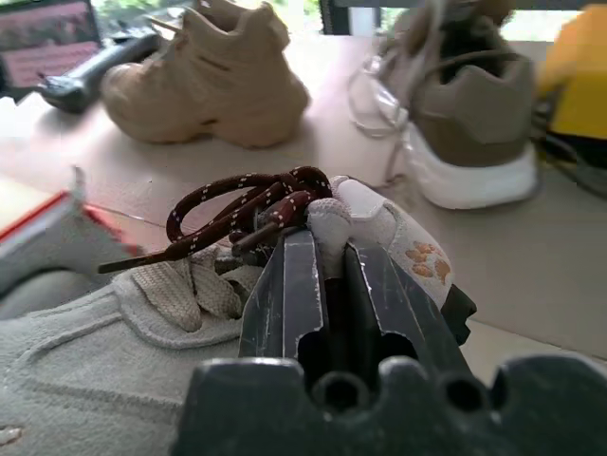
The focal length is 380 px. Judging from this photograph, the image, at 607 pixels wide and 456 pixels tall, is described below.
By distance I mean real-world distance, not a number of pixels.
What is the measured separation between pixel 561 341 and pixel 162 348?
0.199 m

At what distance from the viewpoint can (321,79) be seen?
0.442m

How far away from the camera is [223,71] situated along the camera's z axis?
31.1 cm

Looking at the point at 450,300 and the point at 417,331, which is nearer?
the point at 417,331

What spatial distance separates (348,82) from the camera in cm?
42.7

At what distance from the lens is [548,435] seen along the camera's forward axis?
0.048m

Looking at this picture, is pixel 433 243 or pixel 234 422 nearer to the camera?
pixel 234 422

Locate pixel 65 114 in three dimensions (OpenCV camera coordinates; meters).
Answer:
(-0.316, -0.154, 0.503)

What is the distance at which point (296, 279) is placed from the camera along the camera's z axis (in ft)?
0.236

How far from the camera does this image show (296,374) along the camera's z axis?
58 mm

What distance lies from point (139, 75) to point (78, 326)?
324 mm

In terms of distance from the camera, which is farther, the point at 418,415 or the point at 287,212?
the point at 287,212

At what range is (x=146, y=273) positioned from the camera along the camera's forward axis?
0.378ft

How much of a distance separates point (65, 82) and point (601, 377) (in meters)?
0.587

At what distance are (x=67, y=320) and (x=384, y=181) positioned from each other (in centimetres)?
24.6

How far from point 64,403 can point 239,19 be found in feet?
0.950

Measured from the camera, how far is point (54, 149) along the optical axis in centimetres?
44.3

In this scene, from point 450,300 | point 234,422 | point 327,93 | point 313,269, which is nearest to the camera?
point 234,422

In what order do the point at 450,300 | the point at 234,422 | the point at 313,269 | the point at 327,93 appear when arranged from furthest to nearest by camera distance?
1. the point at 327,93
2. the point at 450,300
3. the point at 313,269
4. the point at 234,422

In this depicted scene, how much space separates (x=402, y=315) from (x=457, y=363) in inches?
0.45

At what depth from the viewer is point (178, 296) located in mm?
108

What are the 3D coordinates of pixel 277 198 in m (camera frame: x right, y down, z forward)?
(-0.006, -0.009, 0.116)

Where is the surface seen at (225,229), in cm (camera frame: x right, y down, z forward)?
(-2.2, 0.0, 11.2)
